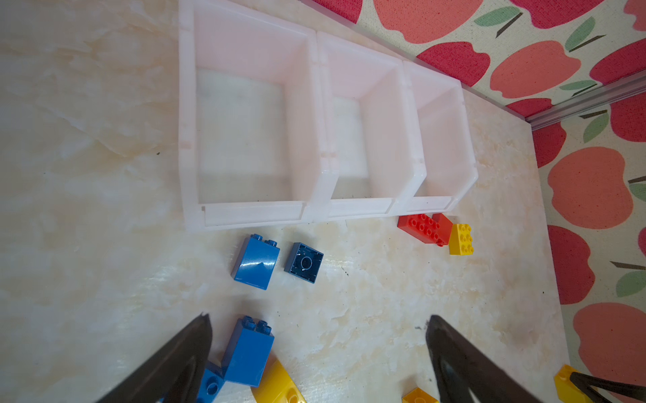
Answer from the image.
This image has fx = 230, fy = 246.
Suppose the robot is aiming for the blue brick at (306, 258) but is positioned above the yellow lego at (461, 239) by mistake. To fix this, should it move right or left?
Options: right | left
left
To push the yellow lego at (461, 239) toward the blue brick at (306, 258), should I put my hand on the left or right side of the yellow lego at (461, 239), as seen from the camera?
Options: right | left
right
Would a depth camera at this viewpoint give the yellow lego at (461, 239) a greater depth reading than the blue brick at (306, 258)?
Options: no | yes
yes
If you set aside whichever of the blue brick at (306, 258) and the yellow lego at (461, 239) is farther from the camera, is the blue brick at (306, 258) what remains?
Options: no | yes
yes
